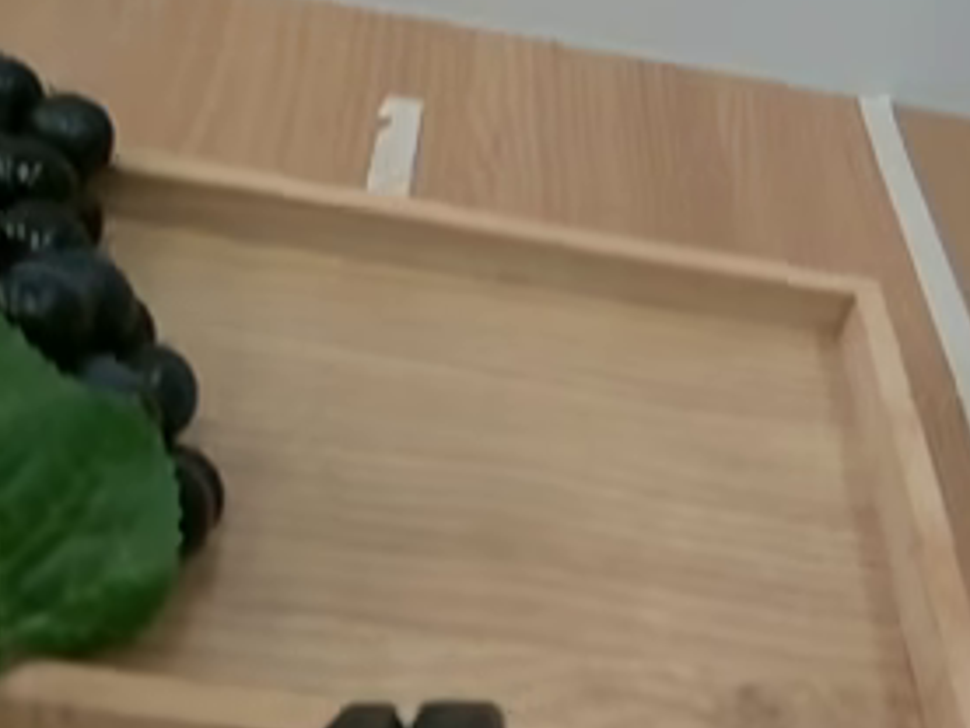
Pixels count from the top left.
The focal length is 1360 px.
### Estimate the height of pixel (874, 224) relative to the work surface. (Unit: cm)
0.0 cm.

